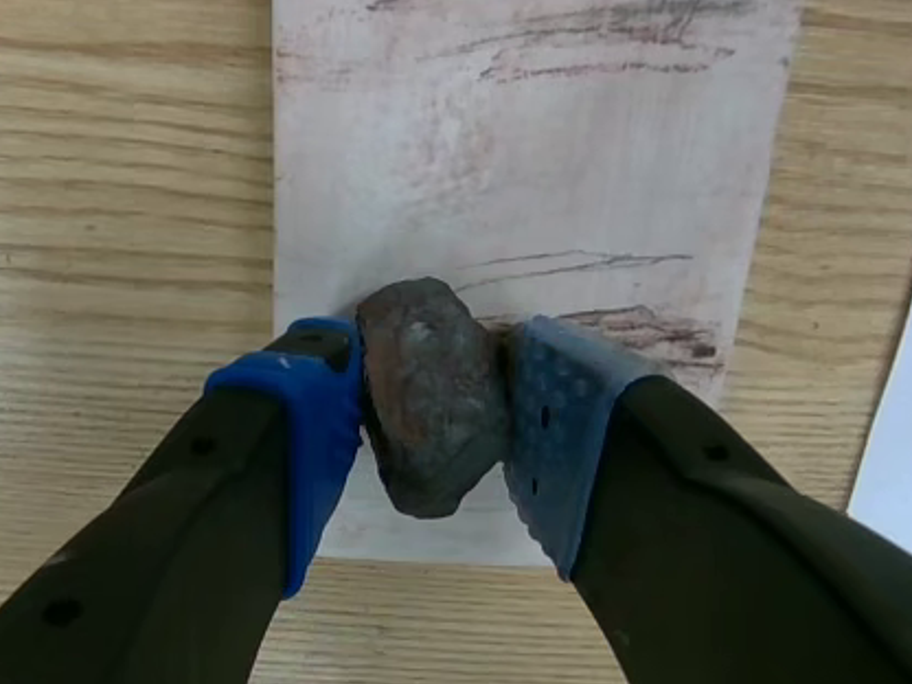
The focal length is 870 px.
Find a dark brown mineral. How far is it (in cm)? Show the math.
Pixel: (422, 378)
Endpoints: (365, 405), (502, 389)
Apparent size = √((502 - 365)² + (405 - 389)²) = 138 px
True size ≈ 1.9 cm
Depth = focal length · true size / apparent size = 870 · 1.9 / 138 = 12.0 cm
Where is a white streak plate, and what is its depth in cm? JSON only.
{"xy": [568, 141], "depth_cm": 9.9}
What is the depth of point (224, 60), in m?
0.110
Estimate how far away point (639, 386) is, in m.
0.103
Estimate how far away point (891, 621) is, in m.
0.071
